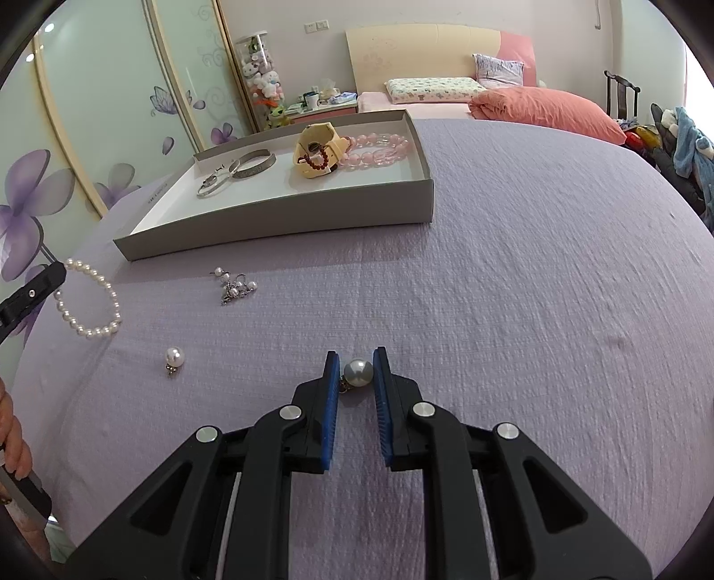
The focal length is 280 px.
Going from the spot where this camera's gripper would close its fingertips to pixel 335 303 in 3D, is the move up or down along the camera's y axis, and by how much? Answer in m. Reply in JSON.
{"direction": "up", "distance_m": 0.029}

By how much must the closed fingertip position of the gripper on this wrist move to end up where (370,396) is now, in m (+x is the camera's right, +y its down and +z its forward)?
(0.005, 0.012, -0.009)

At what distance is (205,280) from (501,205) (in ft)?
0.794

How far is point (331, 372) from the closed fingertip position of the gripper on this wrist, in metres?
0.030

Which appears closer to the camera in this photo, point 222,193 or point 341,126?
point 222,193

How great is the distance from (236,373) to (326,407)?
0.263 ft

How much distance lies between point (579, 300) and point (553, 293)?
0.021 meters

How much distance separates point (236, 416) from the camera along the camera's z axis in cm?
12.1

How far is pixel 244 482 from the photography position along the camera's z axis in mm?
48

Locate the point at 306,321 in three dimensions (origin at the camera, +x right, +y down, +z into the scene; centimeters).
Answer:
(-2.8, 1.7, 15.3)

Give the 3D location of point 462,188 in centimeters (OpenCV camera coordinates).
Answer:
(9.2, -8.9, 21.6)

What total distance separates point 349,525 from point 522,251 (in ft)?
0.608

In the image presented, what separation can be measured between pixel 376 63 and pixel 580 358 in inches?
86.84

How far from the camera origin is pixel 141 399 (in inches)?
5.14

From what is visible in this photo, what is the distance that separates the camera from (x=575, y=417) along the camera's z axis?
0.295ft

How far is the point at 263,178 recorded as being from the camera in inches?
11.31

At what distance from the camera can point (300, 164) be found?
0.247 m

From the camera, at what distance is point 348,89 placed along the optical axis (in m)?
1.723

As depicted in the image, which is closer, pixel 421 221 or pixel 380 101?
pixel 421 221

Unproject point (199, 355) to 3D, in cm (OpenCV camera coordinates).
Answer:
(-9.7, 4.1, 14.8)

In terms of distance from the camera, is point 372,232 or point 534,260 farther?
point 372,232

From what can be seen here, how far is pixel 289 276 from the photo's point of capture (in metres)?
0.177

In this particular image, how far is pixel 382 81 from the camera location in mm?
1625

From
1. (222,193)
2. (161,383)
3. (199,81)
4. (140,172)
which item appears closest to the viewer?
(161,383)

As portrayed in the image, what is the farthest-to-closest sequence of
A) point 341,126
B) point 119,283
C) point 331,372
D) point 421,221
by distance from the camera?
point 341,126 > point 119,283 > point 421,221 > point 331,372

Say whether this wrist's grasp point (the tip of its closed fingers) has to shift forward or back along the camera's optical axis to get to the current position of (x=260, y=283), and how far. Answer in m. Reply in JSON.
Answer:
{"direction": "forward", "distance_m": 0.048}

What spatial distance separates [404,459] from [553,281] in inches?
5.68
